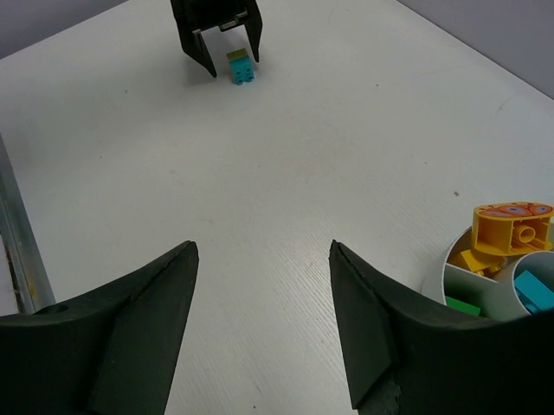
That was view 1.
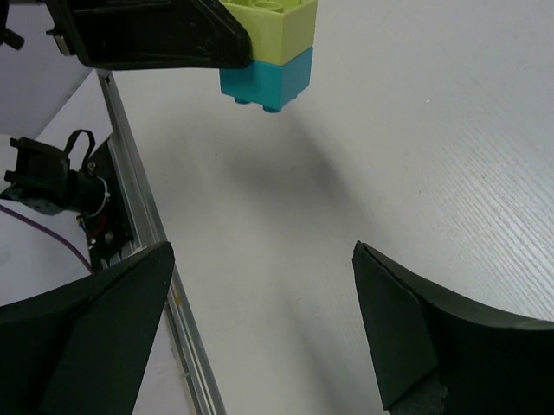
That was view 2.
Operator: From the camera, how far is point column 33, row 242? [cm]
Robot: It's roughly 64.8 centimetres from the lens.
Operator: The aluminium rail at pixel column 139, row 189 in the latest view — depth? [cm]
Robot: Close to 52.5 centimetres.
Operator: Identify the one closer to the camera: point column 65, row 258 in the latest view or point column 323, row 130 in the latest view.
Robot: Point column 323, row 130 in the latest view, by the look of it.
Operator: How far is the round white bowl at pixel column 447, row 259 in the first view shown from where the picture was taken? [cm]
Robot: Roughly 31.7 centimetres from the viewpoint.
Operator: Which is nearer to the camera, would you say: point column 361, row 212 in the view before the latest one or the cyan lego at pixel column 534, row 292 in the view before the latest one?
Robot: It looks like the cyan lego at pixel column 534, row 292 in the view before the latest one is nearer.
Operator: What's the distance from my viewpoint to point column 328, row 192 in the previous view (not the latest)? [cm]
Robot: 44.0 centimetres or so.
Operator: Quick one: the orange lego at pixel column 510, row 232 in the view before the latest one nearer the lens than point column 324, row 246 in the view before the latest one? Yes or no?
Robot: Yes
